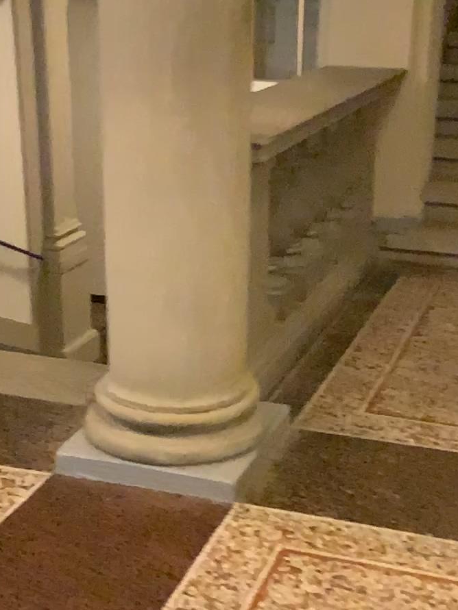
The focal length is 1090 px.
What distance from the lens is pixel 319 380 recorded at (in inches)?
144

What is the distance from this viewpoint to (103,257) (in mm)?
2831

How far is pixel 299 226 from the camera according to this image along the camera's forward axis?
3954mm

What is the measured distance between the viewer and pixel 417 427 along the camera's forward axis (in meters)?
3.31

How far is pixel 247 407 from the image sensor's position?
2961mm

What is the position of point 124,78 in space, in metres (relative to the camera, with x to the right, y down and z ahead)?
(-0.25, -0.55, 2.66)

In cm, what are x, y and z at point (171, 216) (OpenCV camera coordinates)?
(-15, -22, 276)

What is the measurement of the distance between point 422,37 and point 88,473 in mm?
2828

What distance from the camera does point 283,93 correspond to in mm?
3697

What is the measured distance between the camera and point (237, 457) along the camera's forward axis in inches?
115

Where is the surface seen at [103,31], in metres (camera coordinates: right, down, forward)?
(-0.30, -0.66, 2.66)

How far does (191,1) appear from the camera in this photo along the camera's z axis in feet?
8.57

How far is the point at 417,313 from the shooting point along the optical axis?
171 inches

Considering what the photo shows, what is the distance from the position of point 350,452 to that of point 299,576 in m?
0.68
